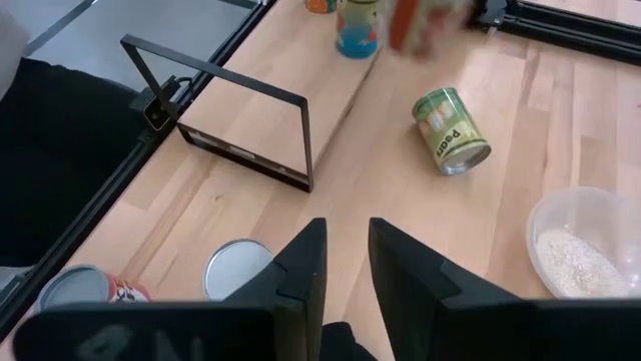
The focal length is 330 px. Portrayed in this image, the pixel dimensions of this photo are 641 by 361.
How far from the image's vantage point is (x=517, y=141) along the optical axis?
0.474 m

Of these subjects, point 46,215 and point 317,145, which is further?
point 46,215

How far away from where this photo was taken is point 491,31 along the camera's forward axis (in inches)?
22.84

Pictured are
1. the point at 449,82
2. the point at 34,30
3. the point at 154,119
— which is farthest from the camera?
the point at 34,30

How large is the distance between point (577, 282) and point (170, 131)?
0.558 metres

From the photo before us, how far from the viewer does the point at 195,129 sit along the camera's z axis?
0.428 meters

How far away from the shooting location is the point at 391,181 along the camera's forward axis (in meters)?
0.443

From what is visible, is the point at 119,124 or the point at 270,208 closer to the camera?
the point at 270,208

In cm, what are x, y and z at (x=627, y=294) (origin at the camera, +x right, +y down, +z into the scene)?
(34.5, 12.8, 36.0)

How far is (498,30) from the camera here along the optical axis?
588 mm

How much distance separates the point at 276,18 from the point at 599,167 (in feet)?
1.756

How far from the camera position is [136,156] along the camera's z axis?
0.457 metres

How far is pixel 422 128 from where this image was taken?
1.427ft

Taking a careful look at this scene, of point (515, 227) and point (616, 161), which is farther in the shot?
point (616, 161)

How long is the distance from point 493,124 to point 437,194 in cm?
15.7

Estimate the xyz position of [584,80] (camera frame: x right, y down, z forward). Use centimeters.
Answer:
(44.0, -16.4, 53.1)

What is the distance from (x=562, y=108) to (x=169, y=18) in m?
1.985

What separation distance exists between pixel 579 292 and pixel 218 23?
6.418 feet

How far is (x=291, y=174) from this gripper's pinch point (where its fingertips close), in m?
0.308

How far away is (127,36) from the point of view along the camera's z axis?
1.036ft

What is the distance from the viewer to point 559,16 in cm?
57.9

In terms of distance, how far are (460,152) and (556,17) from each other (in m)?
0.409

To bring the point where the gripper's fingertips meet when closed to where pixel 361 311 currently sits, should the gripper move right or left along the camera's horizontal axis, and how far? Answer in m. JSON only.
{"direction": "right", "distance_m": 0.037}

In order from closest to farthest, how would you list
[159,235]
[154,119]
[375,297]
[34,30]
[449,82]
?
[375,297] → [159,235] → [154,119] → [449,82] → [34,30]

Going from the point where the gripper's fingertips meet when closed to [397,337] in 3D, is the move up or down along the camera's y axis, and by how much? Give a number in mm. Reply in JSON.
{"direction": "down", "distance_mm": 21}

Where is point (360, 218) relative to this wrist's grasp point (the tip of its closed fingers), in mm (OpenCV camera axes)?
(42, 30, 308)

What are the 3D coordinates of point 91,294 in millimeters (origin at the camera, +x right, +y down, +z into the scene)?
(-210, 105, 296)
